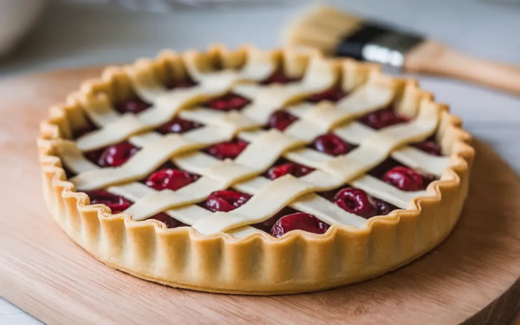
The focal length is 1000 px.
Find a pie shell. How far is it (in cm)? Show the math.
Pixel: (256, 249)
Opposite edges: (46, 202), (449, 230)
Apparent size = √((449 - 46)² + (230 - 202)²) = 404 px
Physical size ≈ 18.5 cm
Depth = focal length × physical size / apparent size = 1000 × 18.5 / 404 = 45.8 cm
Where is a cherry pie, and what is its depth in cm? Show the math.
Pixel: (253, 171)
Opposite edges: (41, 161), (465, 174)
Apparent size = √((465 - 41)² + (174 - 161)²) = 424 px
Physical size ≈ 21.8 cm
Depth = focal length × physical size / apparent size = 1000 × 21.8 / 424 = 51.4 cm
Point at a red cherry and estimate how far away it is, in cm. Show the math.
Pixel: (298, 224)
Opposite edges: (272, 226), (328, 224)
Apparent size = √((328 - 272)² + (226 - 224)²) = 56 px
Physical size ≈ 2.6 cm
Depth = focal length × physical size / apparent size = 1000 × 2.6 / 56 = 46.4 cm
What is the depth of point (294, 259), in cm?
45.0
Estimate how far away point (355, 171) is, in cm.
50.7
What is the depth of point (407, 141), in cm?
54.2
